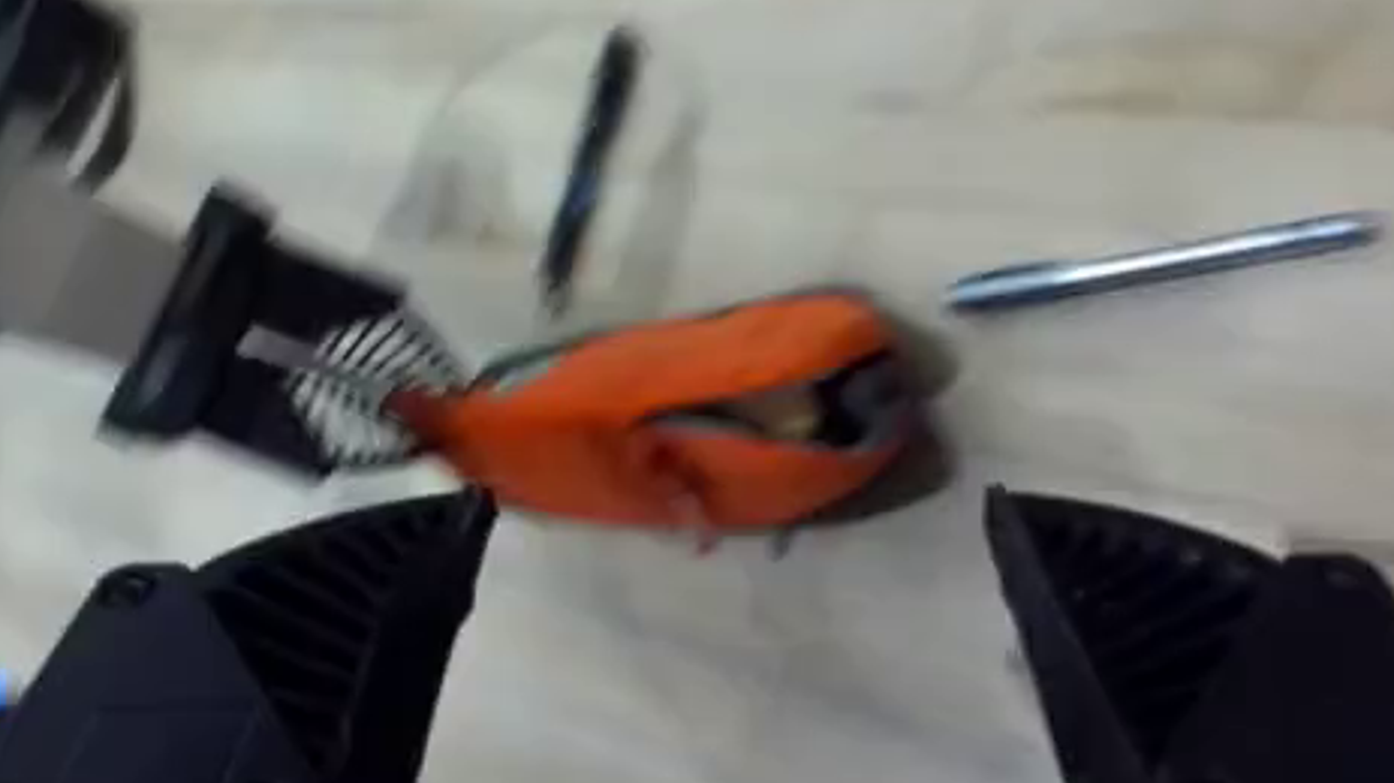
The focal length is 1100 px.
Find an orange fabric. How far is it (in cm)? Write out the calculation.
Location: (552, 441)
Opposite edges: (635, 330), (674, 524)
Size in pixels = sqrt((674 - 635)^2 + (524 - 330)^2) = 198 px
Actual size ≈ 7.8 cm
Distance from the camera = focal length * actual size / size in pixels = 1100 * 7.8 / 198 = 43.3 cm
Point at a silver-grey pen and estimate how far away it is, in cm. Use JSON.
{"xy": [1034, 281], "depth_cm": 40.5}
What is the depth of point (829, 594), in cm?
44.0
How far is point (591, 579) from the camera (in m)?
0.503
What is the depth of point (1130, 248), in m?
0.397
